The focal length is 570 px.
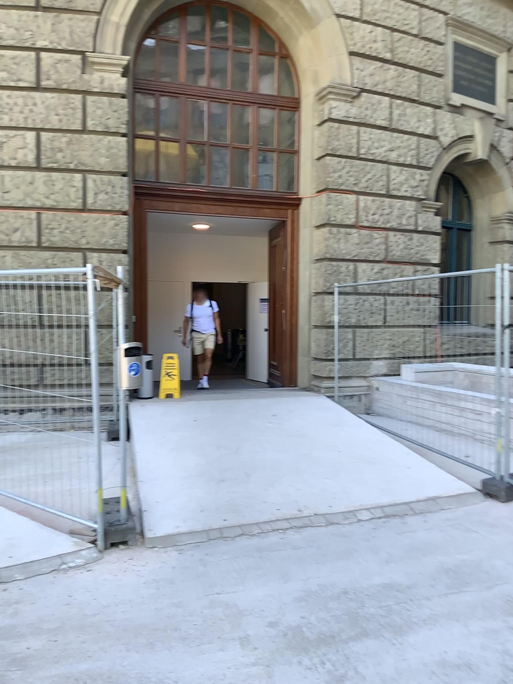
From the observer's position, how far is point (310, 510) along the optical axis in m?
4.50

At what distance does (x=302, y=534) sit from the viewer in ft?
13.8

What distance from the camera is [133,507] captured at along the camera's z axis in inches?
178

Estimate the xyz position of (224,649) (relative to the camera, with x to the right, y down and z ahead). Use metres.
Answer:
(-0.15, 1.54, 2.78)

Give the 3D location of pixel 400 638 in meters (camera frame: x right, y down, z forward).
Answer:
(0.72, 1.51, 2.83)

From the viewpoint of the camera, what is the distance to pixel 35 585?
3.43 meters

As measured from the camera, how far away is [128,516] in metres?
4.12

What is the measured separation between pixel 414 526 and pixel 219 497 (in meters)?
1.57

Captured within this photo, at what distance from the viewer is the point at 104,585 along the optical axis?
3.43 m

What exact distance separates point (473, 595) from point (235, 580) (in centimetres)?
138

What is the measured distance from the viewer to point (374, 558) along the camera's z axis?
374cm

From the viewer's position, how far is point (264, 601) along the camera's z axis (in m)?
3.21

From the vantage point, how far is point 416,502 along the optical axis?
4711 millimetres

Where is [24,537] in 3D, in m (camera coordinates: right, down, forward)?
(-1.63, 1.43, 4.00)
